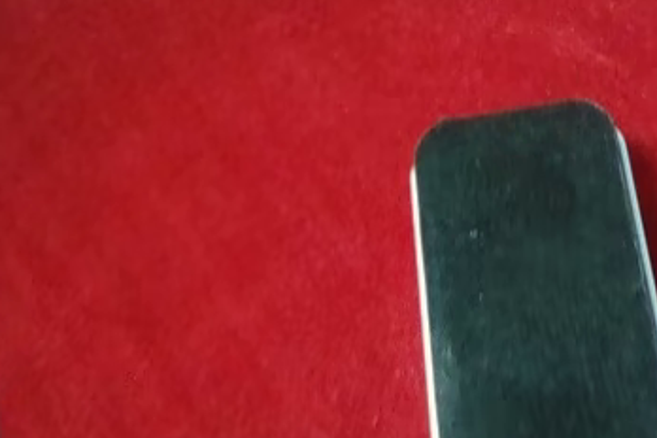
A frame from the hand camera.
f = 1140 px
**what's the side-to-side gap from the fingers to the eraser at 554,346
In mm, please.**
right by 37 mm

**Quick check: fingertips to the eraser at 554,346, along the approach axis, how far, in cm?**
15.2 cm

